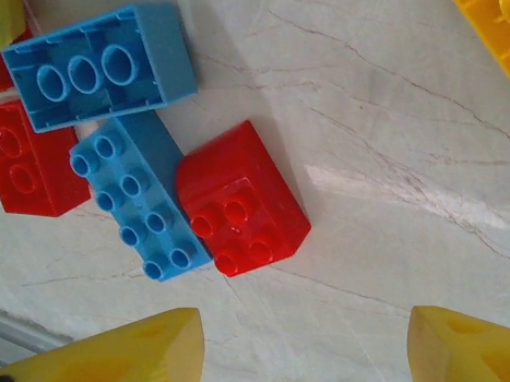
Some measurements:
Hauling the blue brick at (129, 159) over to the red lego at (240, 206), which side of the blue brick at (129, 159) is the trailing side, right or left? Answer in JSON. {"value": "left"}
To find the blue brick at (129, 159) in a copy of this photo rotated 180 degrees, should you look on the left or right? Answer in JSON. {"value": "right"}
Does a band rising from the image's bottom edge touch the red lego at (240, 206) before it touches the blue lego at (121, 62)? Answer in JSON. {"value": "yes"}
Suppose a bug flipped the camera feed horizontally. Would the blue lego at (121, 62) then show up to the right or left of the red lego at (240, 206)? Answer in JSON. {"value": "right"}
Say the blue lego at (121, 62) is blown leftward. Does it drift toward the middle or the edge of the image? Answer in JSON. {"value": "the edge"}
